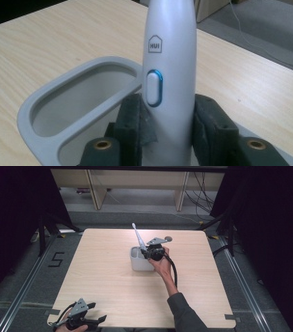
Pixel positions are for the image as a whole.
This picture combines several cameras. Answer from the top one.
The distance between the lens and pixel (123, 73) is 14 cm.
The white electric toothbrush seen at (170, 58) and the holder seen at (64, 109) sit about 8 cm from each other.
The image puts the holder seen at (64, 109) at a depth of 13 cm.
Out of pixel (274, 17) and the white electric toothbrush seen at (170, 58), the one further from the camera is pixel (274, 17).
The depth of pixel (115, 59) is 14 cm.
